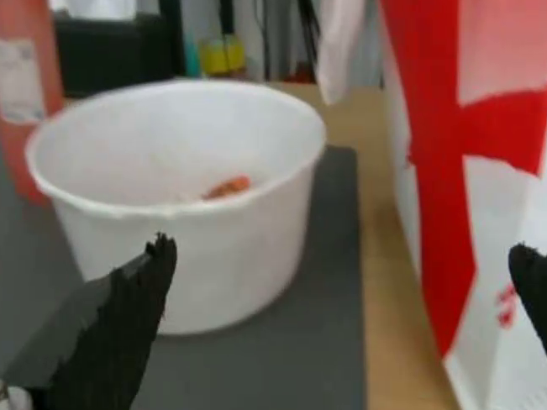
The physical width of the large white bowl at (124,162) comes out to 17.0 cm.
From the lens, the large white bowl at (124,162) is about 40.3 cm away.
